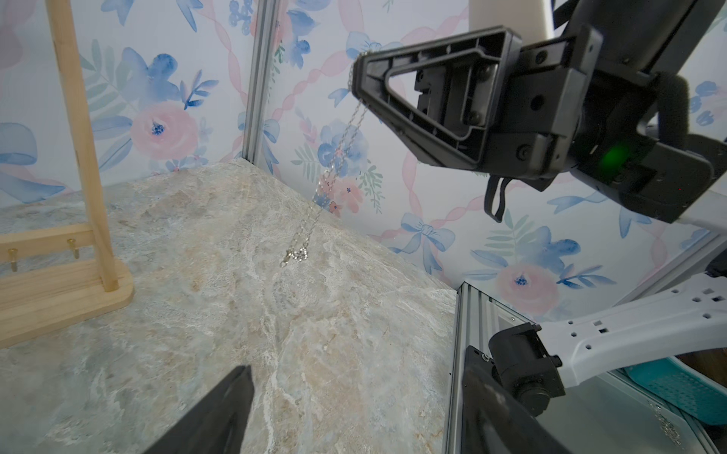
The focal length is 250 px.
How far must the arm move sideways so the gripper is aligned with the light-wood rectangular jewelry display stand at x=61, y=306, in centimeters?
Close to 34.5 cm left.
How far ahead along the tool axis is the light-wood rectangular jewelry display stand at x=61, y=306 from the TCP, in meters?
About 0.164 m.
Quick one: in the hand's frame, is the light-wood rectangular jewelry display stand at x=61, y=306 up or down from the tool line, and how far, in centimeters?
Shift 11.8 cm down.
